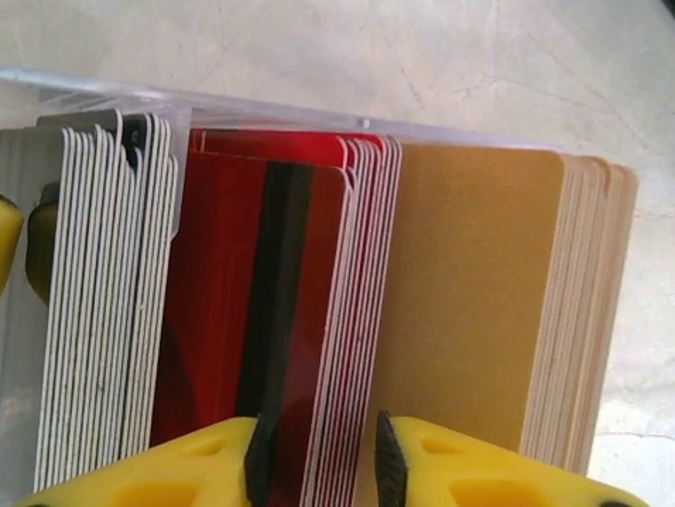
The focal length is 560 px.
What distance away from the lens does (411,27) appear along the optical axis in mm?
153

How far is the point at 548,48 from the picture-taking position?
0.166 meters

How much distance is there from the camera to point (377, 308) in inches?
3.57

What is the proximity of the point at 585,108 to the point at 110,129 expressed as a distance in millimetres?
145

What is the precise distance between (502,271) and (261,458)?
0.154 ft

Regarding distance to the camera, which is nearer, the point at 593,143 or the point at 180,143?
the point at 180,143

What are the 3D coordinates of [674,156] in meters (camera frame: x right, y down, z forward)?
(0.111, -0.032, 0.185)

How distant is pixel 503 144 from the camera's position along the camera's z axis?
0.166 metres

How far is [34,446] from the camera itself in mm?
86

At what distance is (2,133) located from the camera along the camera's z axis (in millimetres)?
124

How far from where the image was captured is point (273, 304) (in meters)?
0.089

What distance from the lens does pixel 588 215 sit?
0.086 m

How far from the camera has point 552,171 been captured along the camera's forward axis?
8.4 centimetres

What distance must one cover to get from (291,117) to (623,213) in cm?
8.7

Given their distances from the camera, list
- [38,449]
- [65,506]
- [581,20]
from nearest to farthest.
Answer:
[65,506] → [38,449] → [581,20]

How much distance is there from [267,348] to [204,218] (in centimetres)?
2.4

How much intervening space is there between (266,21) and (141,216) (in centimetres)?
7.8

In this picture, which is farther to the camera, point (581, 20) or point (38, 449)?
point (581, 20)

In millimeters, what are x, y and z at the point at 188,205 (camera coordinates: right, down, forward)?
(-25, -8, 93)

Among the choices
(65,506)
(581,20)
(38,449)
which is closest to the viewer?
(65,506)

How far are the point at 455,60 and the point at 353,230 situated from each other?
0.307 ft

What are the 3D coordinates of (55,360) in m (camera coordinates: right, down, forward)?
(-0.044, 0.017, 0.085)
